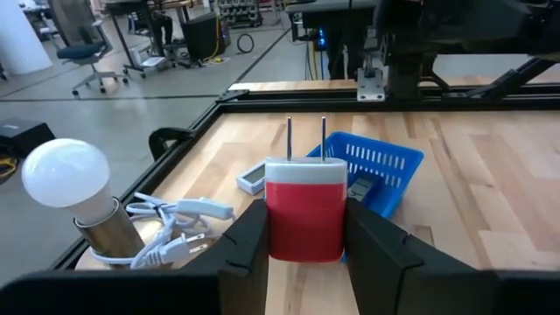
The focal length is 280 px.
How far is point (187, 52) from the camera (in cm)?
424.3
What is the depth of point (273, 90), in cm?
63.0
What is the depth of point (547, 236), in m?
0.27
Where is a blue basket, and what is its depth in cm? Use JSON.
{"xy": [383, 158], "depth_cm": 33.8}
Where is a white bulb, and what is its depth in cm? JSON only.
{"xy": [65, 170], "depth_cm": 21.7}
